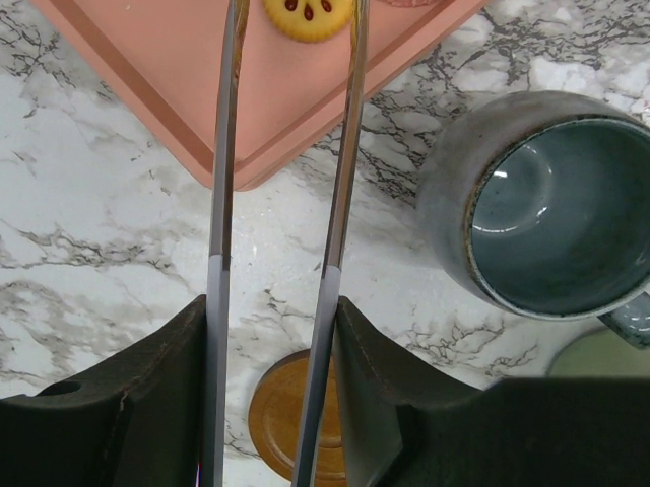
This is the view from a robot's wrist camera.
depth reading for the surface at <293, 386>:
28 cm
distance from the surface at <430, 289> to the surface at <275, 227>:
10 cm
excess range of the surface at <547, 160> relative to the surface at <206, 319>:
12 cm
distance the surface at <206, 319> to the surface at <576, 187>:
20 cm
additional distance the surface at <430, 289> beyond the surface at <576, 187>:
4 cm
